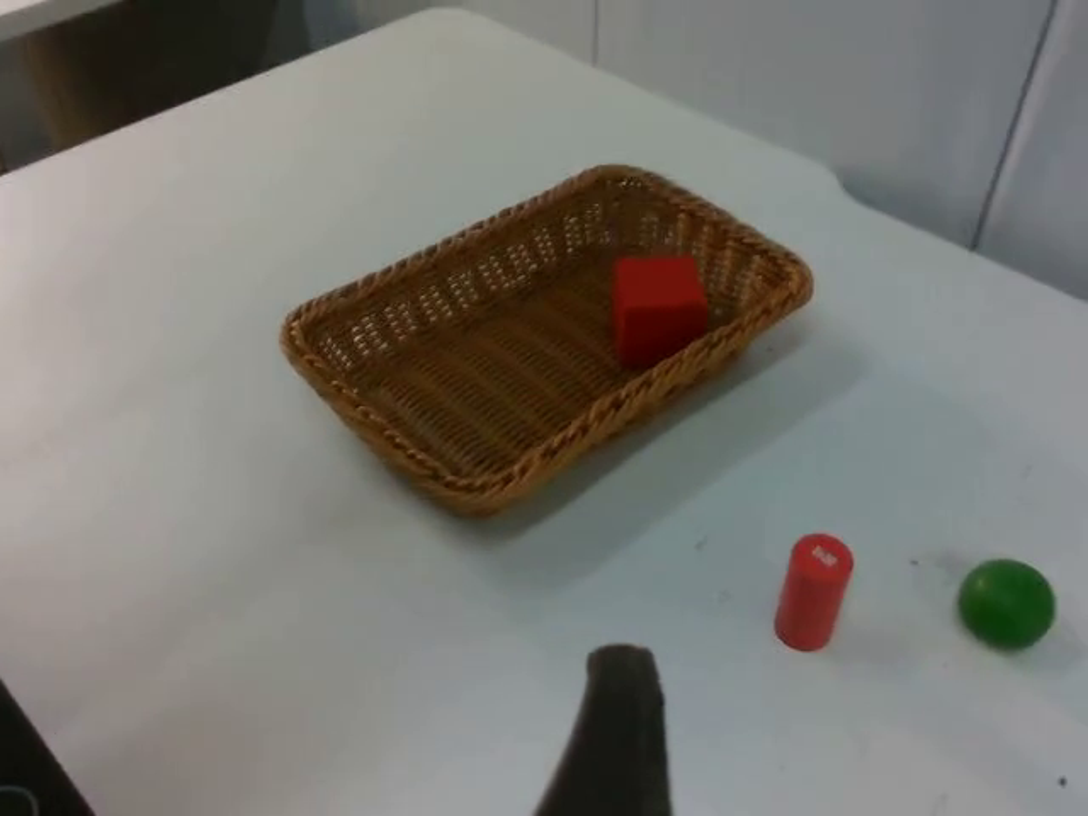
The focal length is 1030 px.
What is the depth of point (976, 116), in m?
0.732
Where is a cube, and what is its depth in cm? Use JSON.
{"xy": [658, 306], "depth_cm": 61.2}
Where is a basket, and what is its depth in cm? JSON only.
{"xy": [446, 490], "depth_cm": 52.3}
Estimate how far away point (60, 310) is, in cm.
72.8
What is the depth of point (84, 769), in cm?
48.3
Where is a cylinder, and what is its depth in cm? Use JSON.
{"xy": [815, 592], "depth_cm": 48.6}
